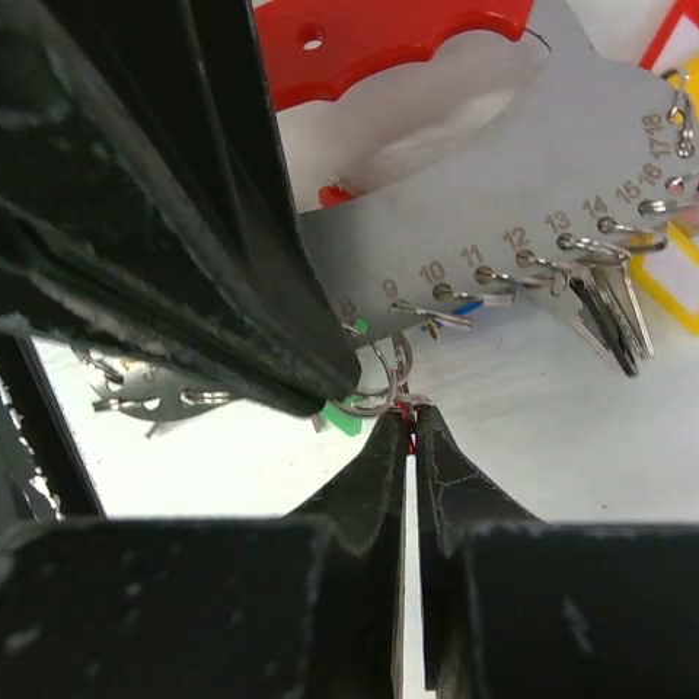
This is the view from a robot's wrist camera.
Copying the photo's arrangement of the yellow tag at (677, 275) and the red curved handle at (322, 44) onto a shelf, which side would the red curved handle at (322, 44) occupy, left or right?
Left.
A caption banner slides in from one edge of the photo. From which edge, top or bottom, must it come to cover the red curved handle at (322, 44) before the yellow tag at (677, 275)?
Top.
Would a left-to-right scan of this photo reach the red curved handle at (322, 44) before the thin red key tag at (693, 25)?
Yes.
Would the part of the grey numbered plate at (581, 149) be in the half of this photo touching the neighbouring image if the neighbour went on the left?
No.
